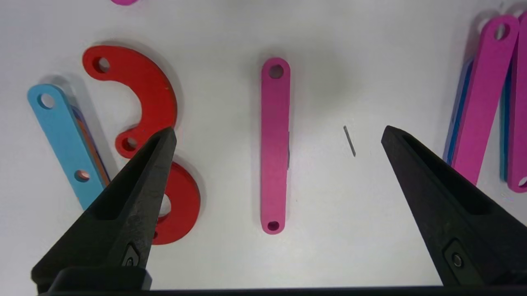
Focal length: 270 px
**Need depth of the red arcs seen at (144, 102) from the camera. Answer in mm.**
Approximately 162mm.

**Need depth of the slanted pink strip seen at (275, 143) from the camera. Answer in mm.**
Approximately 175mm.

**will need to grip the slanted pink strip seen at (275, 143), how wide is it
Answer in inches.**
Close to 0.7in.

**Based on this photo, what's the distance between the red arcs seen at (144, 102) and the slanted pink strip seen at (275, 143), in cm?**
Just about 8.5cm.

